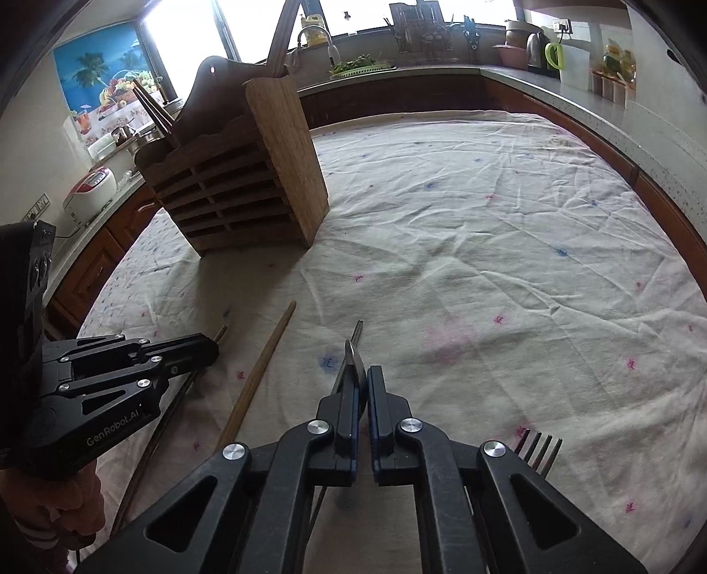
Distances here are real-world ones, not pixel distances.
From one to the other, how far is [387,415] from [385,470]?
2.1 cm

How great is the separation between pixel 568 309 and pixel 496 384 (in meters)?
0.068

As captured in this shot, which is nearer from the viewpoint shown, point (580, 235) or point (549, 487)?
point (549, 487)

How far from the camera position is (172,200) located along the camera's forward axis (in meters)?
0.195

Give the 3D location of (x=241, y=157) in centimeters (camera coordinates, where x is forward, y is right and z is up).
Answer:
(15.4, -8.0, 9.9)

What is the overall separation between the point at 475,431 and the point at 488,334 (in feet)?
0.171

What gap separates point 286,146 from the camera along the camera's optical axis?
16.6 centimetres

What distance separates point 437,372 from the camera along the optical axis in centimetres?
12.8

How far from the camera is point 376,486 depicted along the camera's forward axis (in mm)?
101

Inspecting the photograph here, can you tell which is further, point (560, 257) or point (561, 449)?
point (560, 257)

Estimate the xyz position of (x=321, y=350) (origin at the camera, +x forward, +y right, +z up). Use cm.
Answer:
(15.1, -2.1, -2.7)

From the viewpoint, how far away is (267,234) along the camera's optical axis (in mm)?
214

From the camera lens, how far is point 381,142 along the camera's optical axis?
0.331m

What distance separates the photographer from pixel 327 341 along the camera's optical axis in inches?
6.09

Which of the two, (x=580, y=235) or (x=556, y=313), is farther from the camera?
(x=580, y=235)

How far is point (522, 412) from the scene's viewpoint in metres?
0.103

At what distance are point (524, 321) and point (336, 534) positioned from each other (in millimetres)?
145

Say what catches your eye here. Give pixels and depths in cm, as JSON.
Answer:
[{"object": "spoon", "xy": [353, 364], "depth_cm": 11.1}, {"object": "flowered cloth", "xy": [485, 265], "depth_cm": 16.2}]
